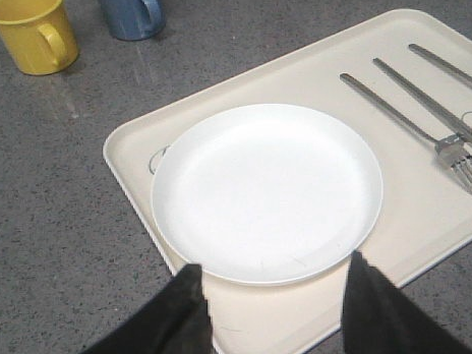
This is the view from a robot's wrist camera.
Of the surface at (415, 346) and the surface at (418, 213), the surface at (418, 213) is lower.
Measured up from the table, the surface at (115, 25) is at 2.0 cm.
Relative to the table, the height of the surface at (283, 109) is 1.8 cm.
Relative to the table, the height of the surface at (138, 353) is 24.7 cm.
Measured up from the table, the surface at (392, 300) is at 23.0 cm.
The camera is 32.2 cm above the table.
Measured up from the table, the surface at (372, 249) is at 0.0 cm.
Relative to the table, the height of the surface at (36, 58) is 2.3 cm.
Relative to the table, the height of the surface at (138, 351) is 24.6 cm.
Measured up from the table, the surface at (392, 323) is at 23.6 cm.
